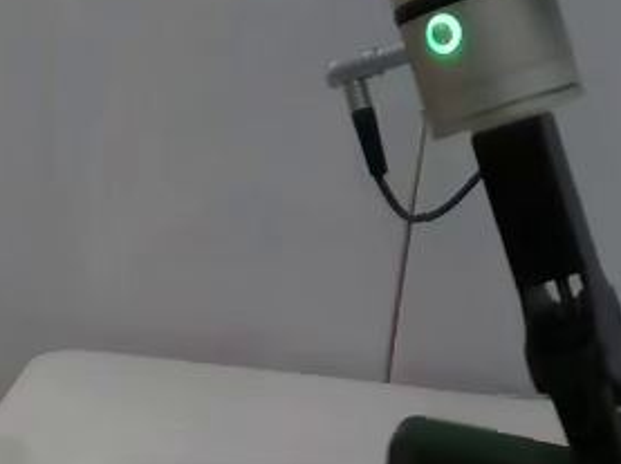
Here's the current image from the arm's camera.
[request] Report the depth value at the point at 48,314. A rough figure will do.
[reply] It's about 77 cm away.
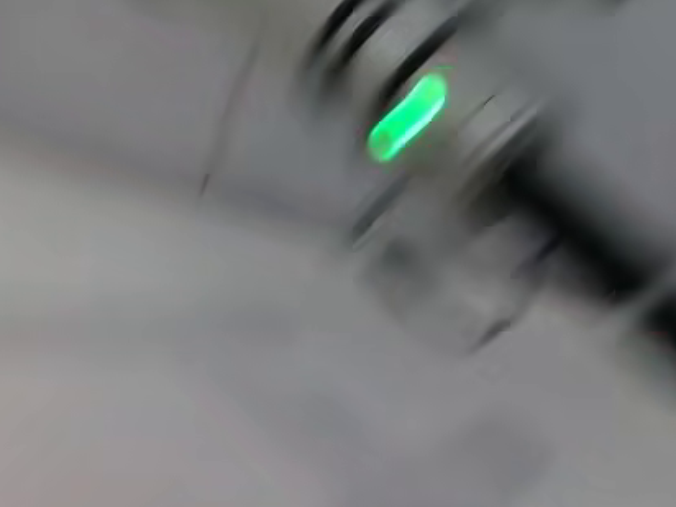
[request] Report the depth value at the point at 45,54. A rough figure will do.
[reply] It's about 66 cm away.
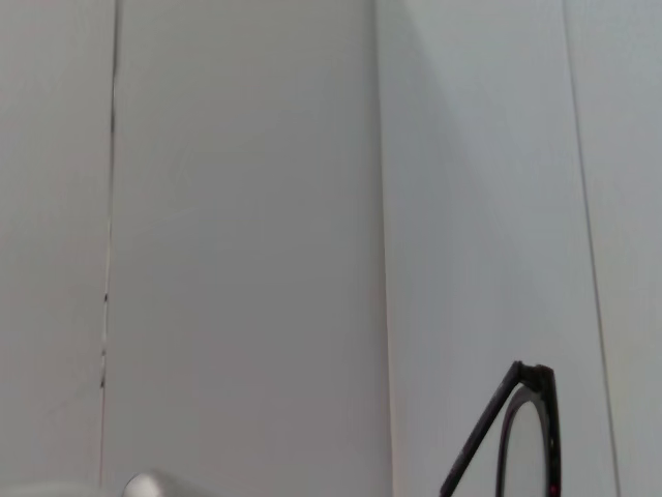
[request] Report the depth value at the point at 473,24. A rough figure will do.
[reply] It's about 72 cm away.
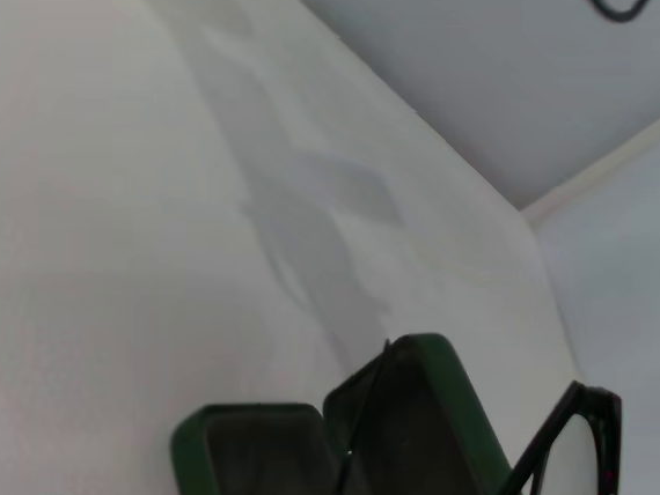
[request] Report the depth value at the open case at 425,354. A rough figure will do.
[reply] It's about 22 cm away.
